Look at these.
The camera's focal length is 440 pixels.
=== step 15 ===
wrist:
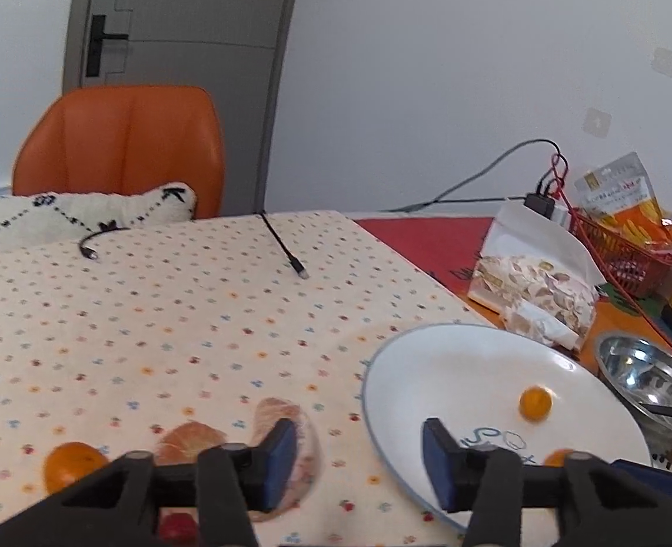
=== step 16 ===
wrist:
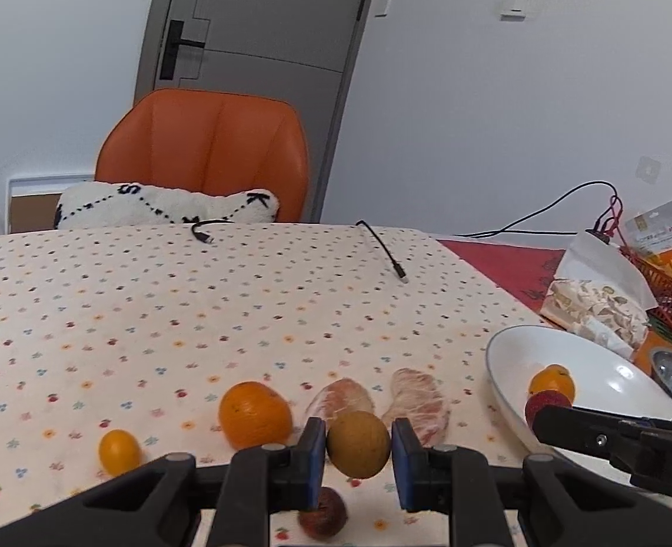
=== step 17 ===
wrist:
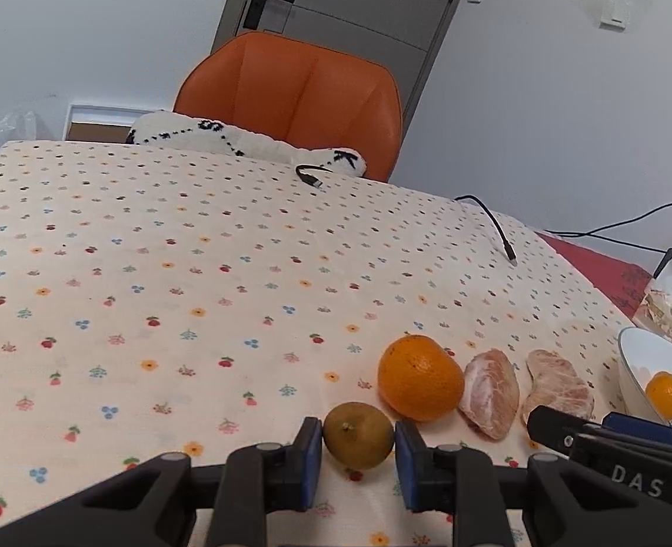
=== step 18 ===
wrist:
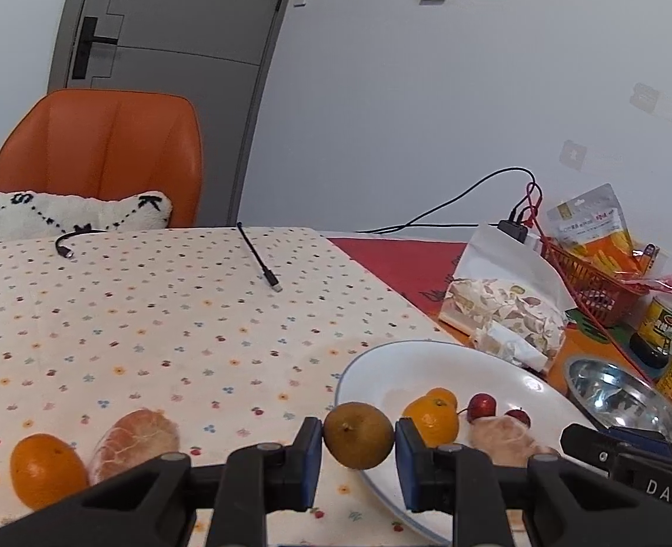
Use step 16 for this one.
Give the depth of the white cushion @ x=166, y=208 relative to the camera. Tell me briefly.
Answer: The white cushion @ x=166, y=208 is at a depth of 0.830 meters.
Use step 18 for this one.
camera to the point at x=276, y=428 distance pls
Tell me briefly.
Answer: The point at x=276, y=428 sits 0.267 meters from the camera.
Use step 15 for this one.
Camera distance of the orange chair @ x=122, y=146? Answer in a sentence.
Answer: The orange chair @ x=122, y=146 has a depth from the camera of 0.837 meters.
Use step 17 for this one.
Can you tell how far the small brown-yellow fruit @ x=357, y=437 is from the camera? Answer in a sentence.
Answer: In camera coordinates, the small brown-yellow fruit @ x=357, y=437 has a depth of 0.143 meters.
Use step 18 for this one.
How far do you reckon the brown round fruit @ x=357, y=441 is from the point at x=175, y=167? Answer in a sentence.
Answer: Measured point to point, the brown round fruit @ x=357, y=441 and the point at x=175, y=167 are 0.793 meters apart.
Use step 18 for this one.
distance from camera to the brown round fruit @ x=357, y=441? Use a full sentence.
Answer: The distance from the camera to the brown round fruit @ x=357, y=441 comes out to 0.141 meters.
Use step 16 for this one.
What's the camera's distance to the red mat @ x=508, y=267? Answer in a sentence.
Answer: From where the picture was taken, the red mat @ x=508, y=267 is about 0.662 meters away.
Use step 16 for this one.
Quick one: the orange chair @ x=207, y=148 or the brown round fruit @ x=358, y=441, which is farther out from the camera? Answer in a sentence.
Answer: Between the brown round fruit @ x=358, y=441 and the orange chair @ x=207, y=148, the more distant from the lens is the orange chair.
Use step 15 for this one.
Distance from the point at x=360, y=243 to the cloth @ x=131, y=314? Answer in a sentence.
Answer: The Euclidean distance from the cloth @ x=131, y=314 to the point at x=360, y=243 measures 0.305 meters.
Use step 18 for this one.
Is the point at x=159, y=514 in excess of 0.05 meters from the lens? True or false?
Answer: True
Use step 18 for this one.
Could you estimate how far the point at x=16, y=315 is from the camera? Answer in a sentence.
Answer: The camera sees the point at x=16, y=315 at a depth of 0.298 meters.
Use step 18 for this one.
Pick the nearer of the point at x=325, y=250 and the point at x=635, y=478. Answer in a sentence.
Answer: Of the two, the point at x=325, y=250 and the point at x=635, y=478, the one nearest the camera is the point at x=635, y=478.
